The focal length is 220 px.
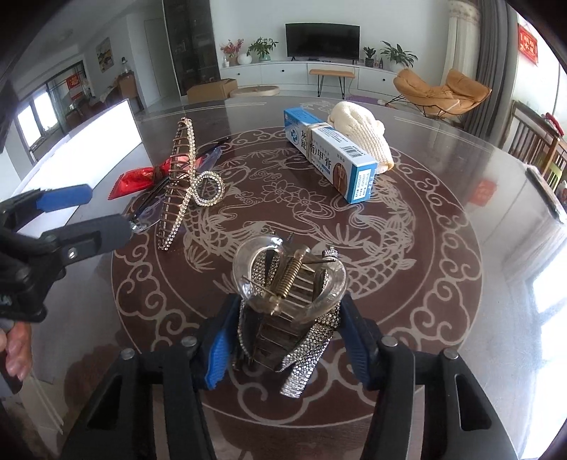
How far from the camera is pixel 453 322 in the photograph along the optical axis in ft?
0.364

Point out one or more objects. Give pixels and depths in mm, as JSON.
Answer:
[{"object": "blue medicine box", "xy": [330, 156], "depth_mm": 179}, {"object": "cream cloth", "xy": [365, 131], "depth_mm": 204}, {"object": "dark round table", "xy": [443, 226], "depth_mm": 163}]

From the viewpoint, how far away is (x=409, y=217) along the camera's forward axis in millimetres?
171

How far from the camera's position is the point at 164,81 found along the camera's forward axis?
2985 millimetres

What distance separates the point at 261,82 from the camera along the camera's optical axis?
7.411 ft

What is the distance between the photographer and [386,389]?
0.052m

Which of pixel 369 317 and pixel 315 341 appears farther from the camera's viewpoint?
pixel 369 317

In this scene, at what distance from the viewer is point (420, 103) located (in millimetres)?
1221

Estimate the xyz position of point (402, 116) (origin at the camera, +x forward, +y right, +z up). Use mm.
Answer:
(341, 232, 255)

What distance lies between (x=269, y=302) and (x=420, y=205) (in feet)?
0.561

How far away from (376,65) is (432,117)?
3.968ft

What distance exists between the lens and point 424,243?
0.501 feet

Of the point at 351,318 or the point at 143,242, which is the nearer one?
the point at 351,318

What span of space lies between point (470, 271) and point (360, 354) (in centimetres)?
13.6

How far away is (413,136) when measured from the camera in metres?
0.281

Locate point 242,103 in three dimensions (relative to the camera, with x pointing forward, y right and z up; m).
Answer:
(0.398, -0.097, 0.303)

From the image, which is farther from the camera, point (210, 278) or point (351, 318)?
point (210, 278)

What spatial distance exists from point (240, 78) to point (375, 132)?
3018mm
